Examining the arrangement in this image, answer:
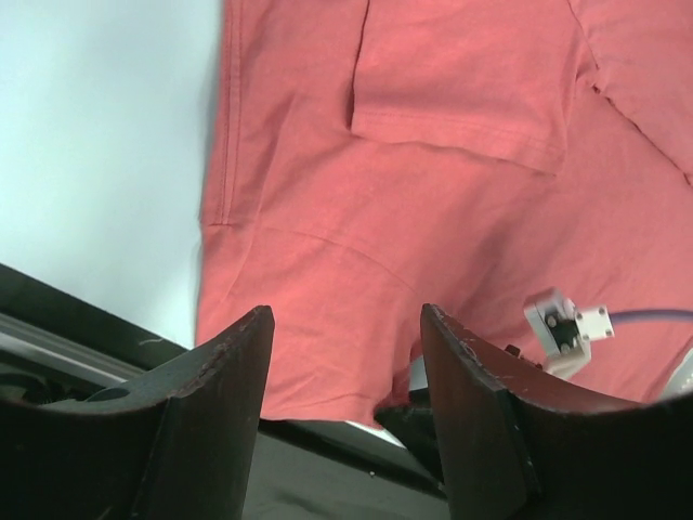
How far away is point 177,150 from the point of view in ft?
0.832

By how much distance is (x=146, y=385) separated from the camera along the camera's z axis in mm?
79

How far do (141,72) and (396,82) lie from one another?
153 millimetres

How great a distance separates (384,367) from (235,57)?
254 millimetres

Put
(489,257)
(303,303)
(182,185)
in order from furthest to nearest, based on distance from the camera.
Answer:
1. (489,257)
2. (303,303)
3. (182,185)

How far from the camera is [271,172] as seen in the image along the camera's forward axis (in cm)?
27.1

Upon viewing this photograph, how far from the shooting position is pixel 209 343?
10.4 centimetres

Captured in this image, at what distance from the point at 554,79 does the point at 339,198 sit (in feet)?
0.612

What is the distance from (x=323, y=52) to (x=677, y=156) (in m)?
0.357

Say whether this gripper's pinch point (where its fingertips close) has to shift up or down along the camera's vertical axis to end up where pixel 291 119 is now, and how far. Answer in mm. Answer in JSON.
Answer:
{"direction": "up", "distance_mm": 106}

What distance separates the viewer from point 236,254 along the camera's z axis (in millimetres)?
283

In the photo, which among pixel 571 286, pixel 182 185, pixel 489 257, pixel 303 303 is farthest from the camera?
pixel 571 286

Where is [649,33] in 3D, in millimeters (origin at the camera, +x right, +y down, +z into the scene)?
(243, -184, 339)

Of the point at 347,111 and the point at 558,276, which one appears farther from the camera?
the point at 558,276

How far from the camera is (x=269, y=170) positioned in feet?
0.887

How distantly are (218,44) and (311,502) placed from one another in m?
0.378

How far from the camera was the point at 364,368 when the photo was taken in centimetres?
35.2

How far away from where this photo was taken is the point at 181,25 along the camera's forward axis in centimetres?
23.3

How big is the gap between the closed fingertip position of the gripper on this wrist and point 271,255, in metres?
0.153

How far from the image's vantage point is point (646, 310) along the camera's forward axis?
1.538ft

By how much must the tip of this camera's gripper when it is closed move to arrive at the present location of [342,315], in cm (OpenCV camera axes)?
(-0.4, 2.6, 18.1)

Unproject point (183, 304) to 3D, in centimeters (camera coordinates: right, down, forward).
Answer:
(-11.4, 3.1, 28.8)

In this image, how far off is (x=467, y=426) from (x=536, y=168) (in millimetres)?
302

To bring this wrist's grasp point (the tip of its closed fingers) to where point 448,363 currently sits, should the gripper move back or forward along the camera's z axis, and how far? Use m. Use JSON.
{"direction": "back", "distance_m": 0.044}

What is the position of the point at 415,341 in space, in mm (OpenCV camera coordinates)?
(56, 70, 362)

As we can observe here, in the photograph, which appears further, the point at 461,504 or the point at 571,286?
the point at 571,286

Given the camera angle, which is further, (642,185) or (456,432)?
(642,185)
